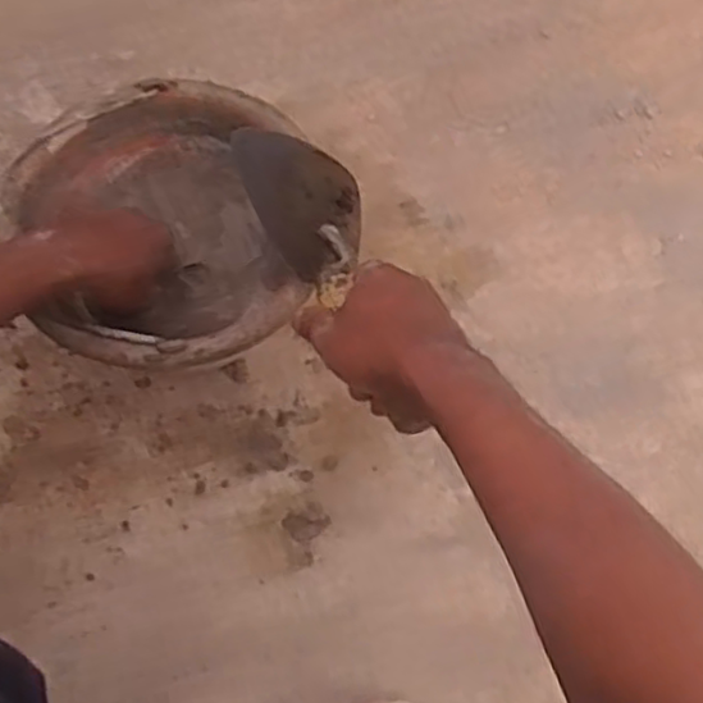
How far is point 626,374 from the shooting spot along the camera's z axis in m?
0.841

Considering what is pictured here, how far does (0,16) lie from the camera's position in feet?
3.240

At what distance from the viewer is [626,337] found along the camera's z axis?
85.7 centimetres

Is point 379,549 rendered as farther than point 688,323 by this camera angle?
No

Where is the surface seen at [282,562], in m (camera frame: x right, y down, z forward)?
(-0.059, 0.181, 0.761)

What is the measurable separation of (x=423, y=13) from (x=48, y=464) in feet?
2.087

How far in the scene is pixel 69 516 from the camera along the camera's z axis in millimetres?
769

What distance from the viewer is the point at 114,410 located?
80.8 cm

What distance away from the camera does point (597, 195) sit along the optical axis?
0.916 metres

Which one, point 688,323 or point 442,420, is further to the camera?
point 688,323

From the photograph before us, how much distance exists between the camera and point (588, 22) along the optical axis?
0.999 meters

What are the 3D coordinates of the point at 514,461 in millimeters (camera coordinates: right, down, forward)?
(74, 50, 401)

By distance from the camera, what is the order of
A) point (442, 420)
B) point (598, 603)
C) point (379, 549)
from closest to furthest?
1. point (598, 603)
2. point (442, 420)
3. point (379, 549)

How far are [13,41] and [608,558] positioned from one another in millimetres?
872

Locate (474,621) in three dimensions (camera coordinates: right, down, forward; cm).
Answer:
(10.2, 22.5, 73.7)

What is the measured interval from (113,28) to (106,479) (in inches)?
19.36

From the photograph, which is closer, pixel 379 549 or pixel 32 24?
pixel 379 549

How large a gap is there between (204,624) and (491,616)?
0.784 ft

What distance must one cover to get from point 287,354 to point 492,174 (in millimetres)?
292

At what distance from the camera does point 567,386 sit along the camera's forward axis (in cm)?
83.5

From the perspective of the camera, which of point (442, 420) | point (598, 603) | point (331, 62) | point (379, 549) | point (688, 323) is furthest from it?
point (331, 62)

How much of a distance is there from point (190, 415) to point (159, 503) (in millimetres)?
84

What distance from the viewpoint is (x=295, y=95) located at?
94.8 cm
